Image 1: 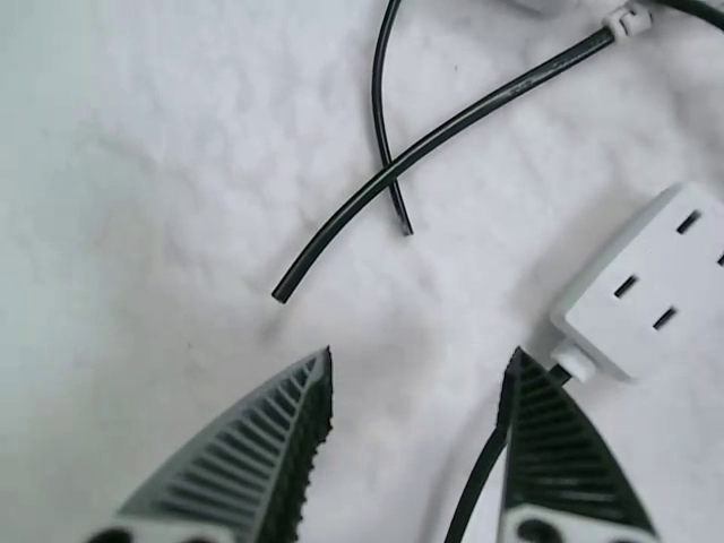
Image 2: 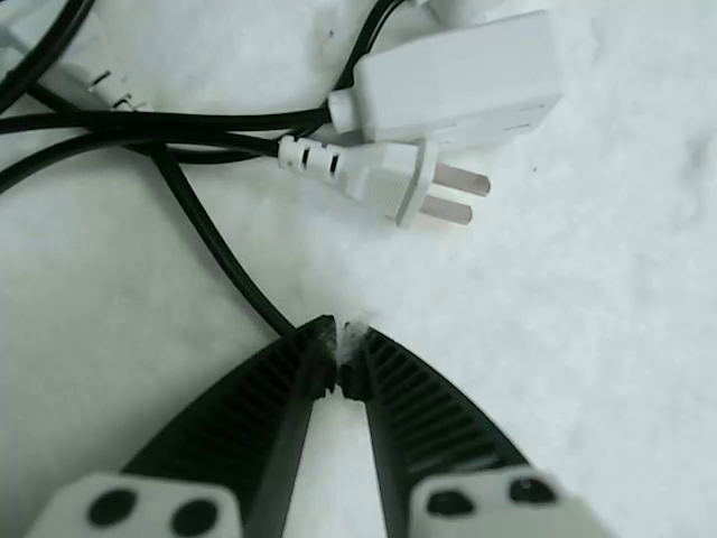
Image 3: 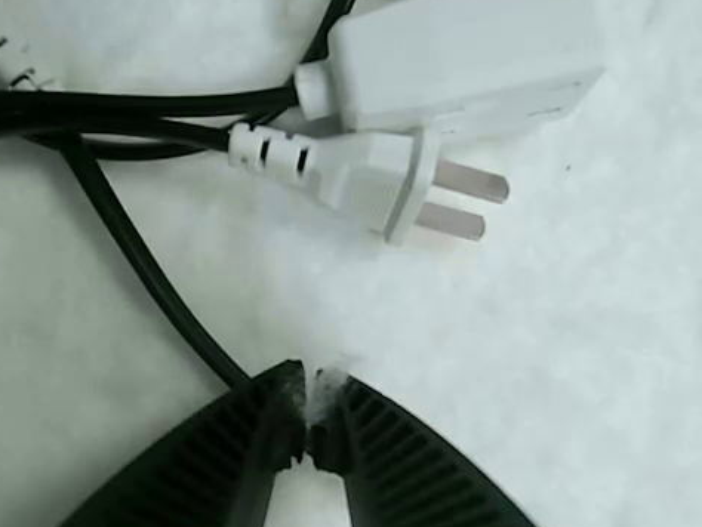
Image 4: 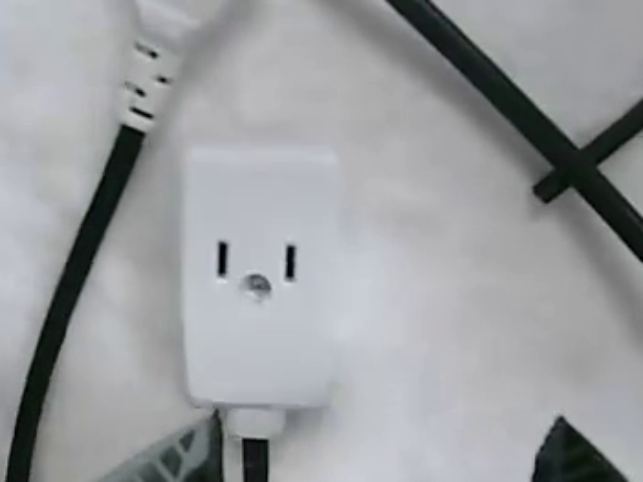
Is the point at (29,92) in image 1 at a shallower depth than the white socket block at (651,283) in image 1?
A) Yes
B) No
B)
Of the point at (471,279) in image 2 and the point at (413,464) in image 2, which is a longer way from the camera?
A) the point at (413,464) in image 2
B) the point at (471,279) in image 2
B)
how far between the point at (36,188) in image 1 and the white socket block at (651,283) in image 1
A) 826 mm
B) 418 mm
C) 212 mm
C)
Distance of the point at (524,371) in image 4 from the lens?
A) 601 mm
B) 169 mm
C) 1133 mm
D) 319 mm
B)
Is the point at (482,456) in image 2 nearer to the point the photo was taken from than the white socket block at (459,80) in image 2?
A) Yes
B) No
A)
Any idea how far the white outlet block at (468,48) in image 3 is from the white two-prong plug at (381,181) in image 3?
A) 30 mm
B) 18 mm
A)
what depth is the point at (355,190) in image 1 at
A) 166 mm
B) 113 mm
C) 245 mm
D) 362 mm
A)
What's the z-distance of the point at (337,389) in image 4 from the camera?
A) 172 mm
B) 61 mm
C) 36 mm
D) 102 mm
A)
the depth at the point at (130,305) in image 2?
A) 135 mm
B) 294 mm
A)
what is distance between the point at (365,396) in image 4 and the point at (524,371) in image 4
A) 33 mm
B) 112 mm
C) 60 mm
A)
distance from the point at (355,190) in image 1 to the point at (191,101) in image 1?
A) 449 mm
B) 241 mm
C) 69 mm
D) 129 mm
C)
